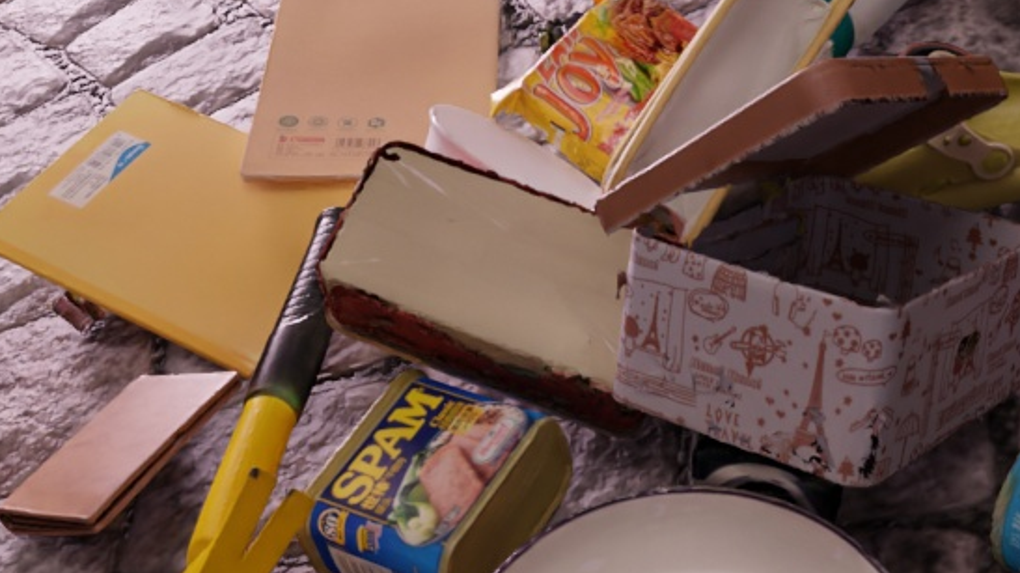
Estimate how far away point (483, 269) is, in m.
0.774
